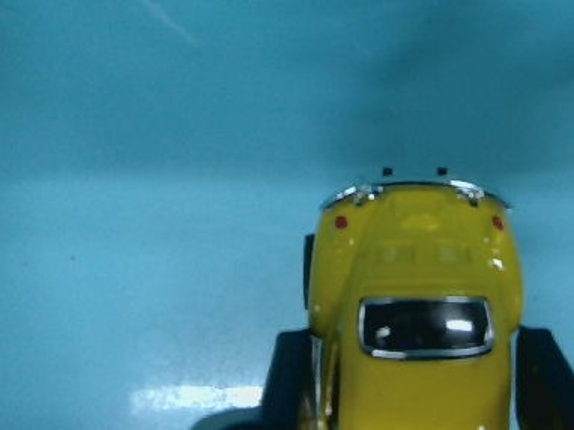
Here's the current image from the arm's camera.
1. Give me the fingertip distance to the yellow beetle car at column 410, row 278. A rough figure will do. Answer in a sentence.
The gap from the gripper tips to the yellow beetle car at column 410, row 278 is around 3 cm.
